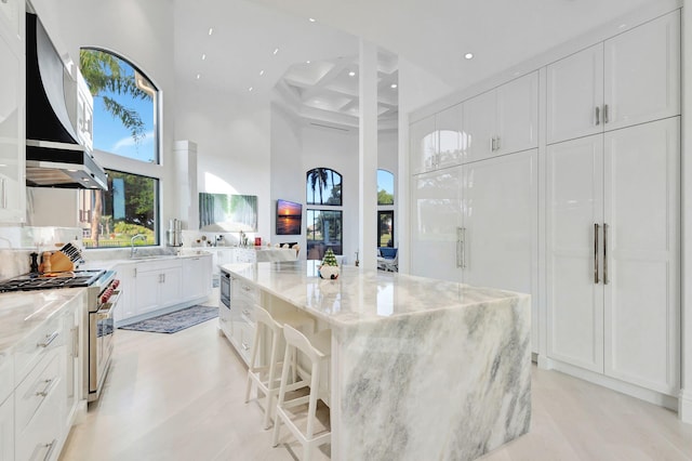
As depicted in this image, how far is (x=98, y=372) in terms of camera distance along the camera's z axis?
8.36ft

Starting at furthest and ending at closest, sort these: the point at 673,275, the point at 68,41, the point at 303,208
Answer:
the point at 303,208 > the point at 68,41 > the point at 673,275

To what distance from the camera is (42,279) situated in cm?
248

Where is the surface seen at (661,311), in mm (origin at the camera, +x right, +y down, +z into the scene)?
(2231, 570, 2439)

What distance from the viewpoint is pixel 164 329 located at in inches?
172

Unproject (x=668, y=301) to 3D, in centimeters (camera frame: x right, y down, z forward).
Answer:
(225, 49, 241)

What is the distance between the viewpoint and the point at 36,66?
7.72 ft

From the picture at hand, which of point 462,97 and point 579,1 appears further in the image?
point 462,97

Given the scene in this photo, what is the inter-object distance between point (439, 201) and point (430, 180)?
321 millimetres

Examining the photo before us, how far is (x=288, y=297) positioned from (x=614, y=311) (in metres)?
2.53

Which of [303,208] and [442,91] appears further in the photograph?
[303,208]

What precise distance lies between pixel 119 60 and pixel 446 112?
16.6 feet

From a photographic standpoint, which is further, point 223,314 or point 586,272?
point 223,314

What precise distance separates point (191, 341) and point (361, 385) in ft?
10.1

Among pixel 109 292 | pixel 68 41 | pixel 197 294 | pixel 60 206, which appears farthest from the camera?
pixel 197 294

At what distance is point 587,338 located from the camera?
2852 millimetres

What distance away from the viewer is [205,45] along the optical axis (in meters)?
7.00

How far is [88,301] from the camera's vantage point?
243 centimetres

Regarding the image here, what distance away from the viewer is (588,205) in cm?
284

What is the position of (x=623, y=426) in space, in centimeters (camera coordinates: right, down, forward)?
(179, 127, 223)

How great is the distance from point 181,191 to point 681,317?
6.95 m

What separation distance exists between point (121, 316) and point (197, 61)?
18.6 ft

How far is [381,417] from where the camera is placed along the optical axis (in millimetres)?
1563
